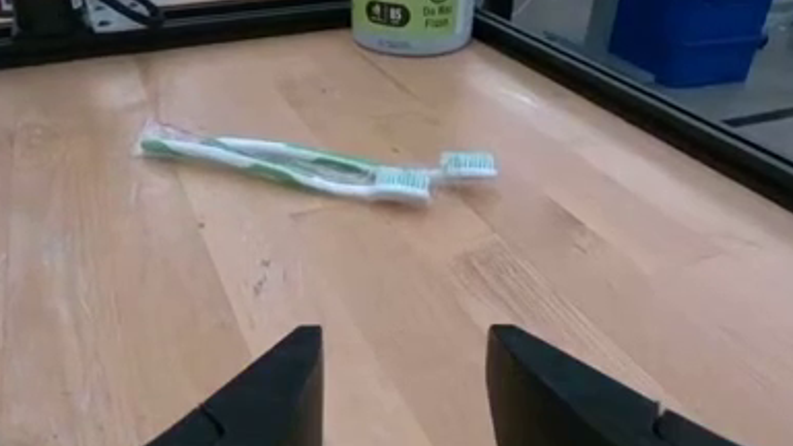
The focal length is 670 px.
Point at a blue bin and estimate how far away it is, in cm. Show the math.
Position in the image: (688, 34)
Edges: (619, 6), (760, 45)
Apparent size = √((760 − 619)² + (45 − 6)²) = 146 px
True size ≈ 55.6 cm
Depth = focal length × true size / apparent size = 670 × 55.6 / 146 = 255.2 cm
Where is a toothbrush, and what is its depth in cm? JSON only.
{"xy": [399, 184], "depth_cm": 37.0}
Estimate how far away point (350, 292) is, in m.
0.303
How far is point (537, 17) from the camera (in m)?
3.307
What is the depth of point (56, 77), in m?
0.527
